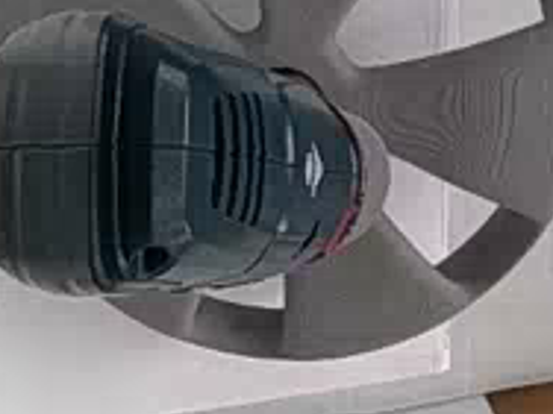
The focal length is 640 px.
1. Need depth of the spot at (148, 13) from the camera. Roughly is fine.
27cm
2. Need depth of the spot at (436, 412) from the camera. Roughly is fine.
130cm
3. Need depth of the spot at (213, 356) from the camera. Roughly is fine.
46cm
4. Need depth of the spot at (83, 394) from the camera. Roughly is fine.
46cm
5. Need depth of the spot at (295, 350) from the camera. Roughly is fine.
36cm
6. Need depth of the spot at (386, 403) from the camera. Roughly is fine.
130cm
